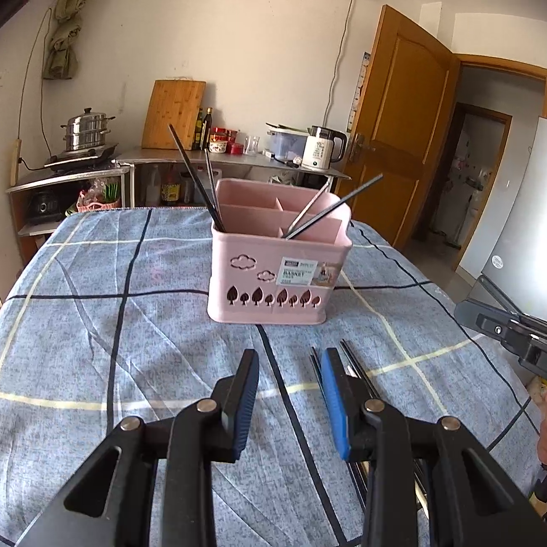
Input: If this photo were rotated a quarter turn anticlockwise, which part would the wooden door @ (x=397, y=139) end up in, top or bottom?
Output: top
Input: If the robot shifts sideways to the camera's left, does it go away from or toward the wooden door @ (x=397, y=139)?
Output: away from
